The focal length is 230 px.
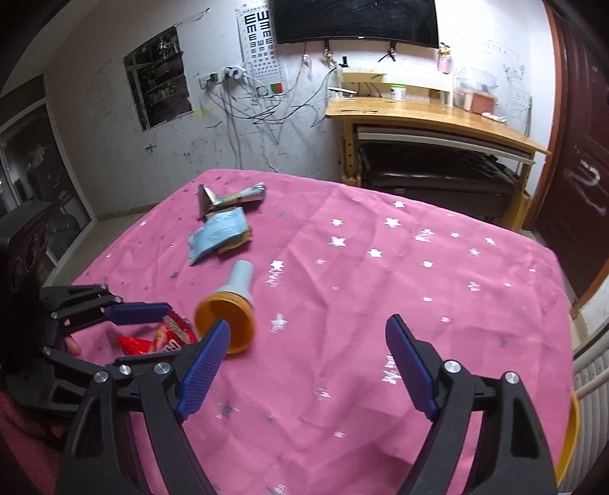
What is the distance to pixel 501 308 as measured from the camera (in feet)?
0.46

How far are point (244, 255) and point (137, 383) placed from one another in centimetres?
16.7

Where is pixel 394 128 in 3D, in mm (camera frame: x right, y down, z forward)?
(345, -510, 762)

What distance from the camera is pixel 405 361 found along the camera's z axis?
87mm

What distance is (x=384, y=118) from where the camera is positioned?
27.61 inches

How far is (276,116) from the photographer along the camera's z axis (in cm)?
132.6

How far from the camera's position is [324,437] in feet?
0.34

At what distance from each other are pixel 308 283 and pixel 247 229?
0.278ft

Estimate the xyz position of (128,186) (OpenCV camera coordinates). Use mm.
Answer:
(-1865, -772, 1835)

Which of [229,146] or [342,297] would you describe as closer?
[342,297]

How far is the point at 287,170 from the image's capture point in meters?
1.62

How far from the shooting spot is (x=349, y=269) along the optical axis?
0.19 metres

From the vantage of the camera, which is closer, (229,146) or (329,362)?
(329,362)

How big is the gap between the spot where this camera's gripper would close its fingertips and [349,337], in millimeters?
39

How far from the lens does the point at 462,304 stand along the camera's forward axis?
0.501ft

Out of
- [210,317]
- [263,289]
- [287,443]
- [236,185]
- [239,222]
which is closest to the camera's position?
[287,443]

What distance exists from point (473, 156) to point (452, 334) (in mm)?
1442

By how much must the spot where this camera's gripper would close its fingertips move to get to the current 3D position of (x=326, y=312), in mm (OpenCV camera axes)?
(14, 2, 38)

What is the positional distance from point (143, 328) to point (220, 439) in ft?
0.40

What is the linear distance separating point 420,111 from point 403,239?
3.105ft

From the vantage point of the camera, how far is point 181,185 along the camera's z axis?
1.80 meters

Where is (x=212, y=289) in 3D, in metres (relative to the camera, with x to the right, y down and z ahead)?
(-0.082, 0.026, 0.194)

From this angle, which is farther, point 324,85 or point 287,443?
point 324,85

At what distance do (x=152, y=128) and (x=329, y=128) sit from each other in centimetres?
145.3

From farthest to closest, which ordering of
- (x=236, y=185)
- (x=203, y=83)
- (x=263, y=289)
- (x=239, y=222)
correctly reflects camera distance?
(x=203, y=83) → (x=236, y=185) → (x=239, y=222) → (x=263, y=289)

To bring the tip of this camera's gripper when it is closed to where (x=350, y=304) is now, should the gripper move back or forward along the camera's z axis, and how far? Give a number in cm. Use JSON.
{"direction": "forward", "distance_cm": 4.0}

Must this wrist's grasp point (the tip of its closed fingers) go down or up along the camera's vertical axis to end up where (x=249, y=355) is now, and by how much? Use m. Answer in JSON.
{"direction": "down", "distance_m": 0.029}
